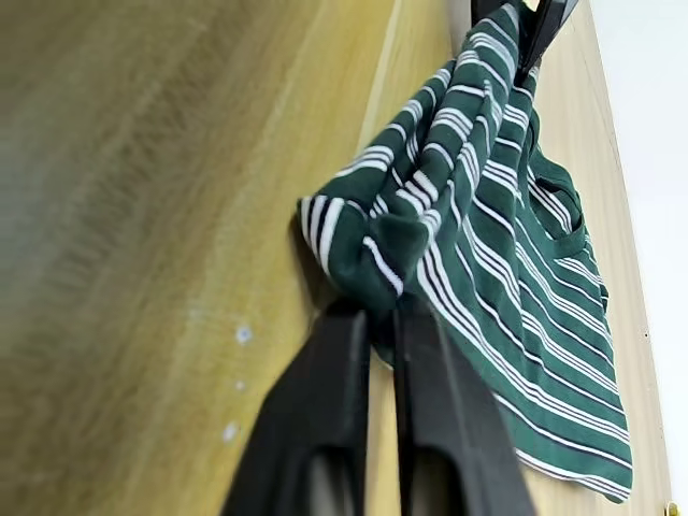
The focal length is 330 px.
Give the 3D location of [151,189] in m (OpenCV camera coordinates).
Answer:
(-0.044, -0.019, 0.072)

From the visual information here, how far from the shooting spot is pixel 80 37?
0.217 ft

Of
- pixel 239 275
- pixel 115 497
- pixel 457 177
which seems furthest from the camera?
pixel 457 177

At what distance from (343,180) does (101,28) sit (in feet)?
0.217

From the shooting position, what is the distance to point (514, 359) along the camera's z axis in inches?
6.65

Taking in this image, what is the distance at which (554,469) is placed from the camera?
0.189m

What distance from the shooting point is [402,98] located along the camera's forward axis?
0.473 feet

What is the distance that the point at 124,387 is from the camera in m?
0.065

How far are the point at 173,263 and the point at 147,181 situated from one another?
0.019 m

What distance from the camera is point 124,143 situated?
0.070 m

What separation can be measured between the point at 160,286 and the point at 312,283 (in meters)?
0.038

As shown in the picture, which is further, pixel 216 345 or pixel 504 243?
pixel 504 243

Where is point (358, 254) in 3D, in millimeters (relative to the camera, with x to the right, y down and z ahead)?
(3, -6, 90)

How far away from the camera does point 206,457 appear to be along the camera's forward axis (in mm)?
74

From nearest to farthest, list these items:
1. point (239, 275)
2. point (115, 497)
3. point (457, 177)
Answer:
point (115, 497), point (239, 275), point (457, 177)

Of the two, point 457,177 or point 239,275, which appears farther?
point 457,177

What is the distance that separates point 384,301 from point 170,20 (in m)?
0.088

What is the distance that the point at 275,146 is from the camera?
95mm

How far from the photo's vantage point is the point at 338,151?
0.362 ft

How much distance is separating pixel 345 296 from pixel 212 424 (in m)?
0.044

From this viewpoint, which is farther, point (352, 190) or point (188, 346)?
point (352, 190)

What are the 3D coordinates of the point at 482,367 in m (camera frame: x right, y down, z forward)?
(0.061, 0.041, 0.148)

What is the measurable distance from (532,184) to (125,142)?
254mm
